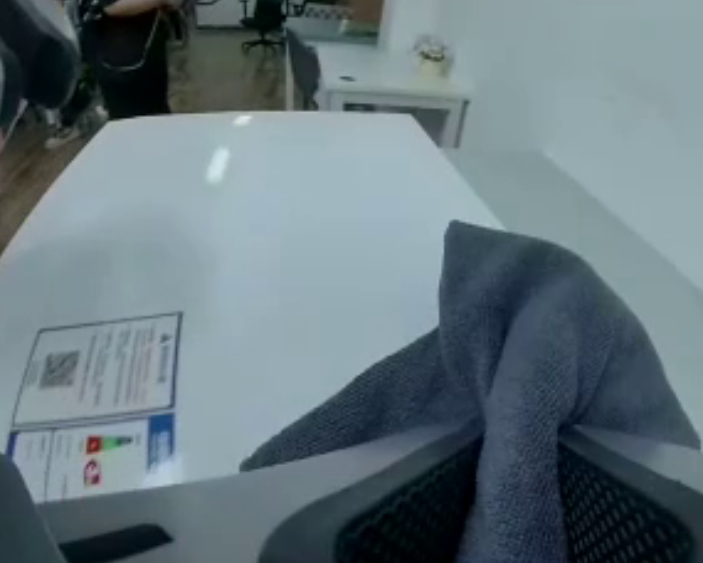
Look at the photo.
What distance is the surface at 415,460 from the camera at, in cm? 8.9 centimetres
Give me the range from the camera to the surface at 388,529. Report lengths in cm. 7.5 centimetres
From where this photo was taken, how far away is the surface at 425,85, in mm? 1436 millimetres
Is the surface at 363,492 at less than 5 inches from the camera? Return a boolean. True
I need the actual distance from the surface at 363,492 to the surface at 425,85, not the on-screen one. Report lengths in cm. 163.0 centimetres
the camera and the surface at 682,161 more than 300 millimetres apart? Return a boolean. True
